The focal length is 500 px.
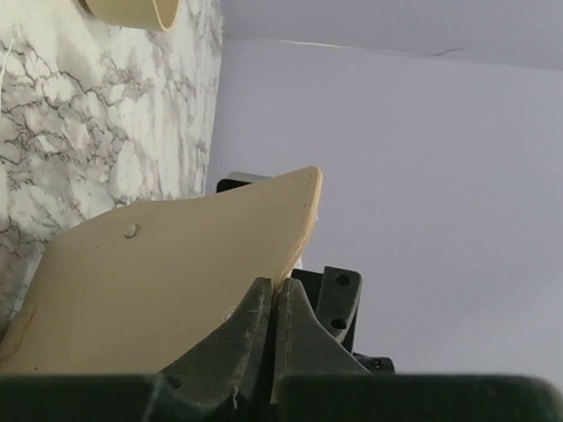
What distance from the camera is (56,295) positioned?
0.704 ft

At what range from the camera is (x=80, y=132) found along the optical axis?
0.977 feet

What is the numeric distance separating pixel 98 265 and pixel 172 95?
35.4 cm

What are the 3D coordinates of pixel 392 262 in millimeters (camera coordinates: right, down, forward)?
(182, 83, 800)

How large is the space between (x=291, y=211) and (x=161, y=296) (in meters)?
0.057

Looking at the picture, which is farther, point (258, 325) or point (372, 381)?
point (258, 325)

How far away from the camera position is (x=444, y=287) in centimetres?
78.8

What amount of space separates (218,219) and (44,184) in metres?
0.126

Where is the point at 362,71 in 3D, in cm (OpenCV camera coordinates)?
(14.7, -24.9, 89.0)

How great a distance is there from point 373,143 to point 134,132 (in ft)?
1.739

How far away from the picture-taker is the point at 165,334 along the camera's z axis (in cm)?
16.4

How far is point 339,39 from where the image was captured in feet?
2.892

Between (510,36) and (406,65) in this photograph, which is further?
(406,65)

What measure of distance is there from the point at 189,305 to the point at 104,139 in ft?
0.686

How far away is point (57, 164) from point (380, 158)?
2.122ft

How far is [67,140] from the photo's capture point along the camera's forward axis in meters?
0.280

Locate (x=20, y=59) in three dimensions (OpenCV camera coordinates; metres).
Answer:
(-0.116, -0.068, 0.226)

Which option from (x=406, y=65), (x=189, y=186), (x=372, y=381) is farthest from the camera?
(x=406, y=65)

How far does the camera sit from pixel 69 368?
0.602ft

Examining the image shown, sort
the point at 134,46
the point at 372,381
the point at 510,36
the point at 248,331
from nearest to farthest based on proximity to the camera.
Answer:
the point at 372,381, the point at 248,331, the point at 134,46, the point at 510,36

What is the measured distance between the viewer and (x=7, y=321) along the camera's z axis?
0.232 meters

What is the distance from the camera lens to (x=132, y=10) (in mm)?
279
